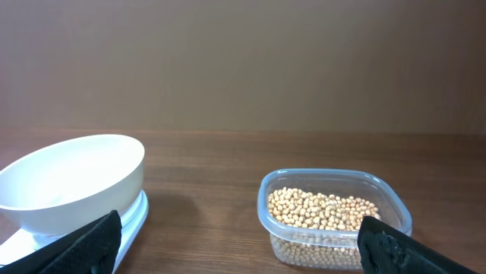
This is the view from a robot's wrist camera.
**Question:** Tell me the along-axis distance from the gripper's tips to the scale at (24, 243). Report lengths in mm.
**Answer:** 144 millimetres

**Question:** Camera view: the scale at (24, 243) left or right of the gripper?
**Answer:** left

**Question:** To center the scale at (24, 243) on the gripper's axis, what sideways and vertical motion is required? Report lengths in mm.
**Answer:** left: 265 millimetres, down: 172 millimetres

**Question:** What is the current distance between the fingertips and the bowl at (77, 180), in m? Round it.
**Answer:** 0.36 metres

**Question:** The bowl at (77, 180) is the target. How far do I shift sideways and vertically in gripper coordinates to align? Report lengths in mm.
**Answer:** left: 245 millimetres, down: 138 millimetres

